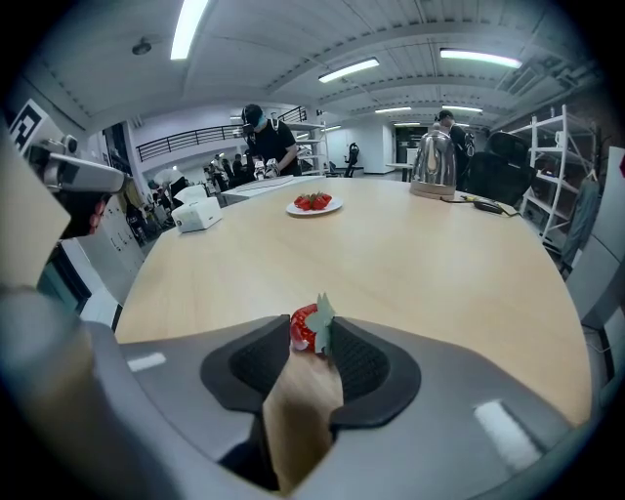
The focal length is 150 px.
In this photo, does the spot at pixel (221, 175) lie less than 200 cm from the point the shot was taken from? Return a boolean.
Answer: false
In this picture, how far from the camera is the spot at pixel (272, 225)? Report lengths in cm. Just the number.
Answer: 32.9
Who is nearer to the camera, the spot at pixel (308, 168) or the spot at pixel (212, 319)?
Answer: spot at pixel (212, 319)
What distance is the spot at pixel (235, 309) from the camera at? Report lengths in cm. Just the number.
Answer: 14.0
Tell which is farther away: the spot at pixel (305, 141) or the spot at pixel (276, 204).
Answer: spot at pixel (305, 141)
The spot at pixel (305, 141) from the spot at pixel (221, 175), distance? Report lengths in cm. Just the number.
Answer: 301.2
What's the distance between the spot at pixel (272, 225) and the spot at pixel (276, 204)? Report lengths in cm. Just the number.
Answer: 18.7
